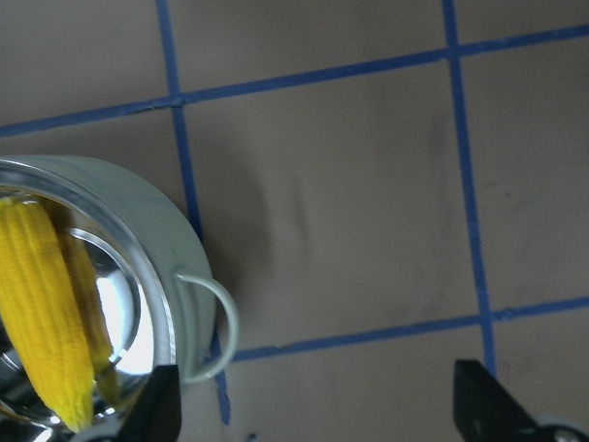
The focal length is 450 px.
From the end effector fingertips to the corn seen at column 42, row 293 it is 23.2 cm.
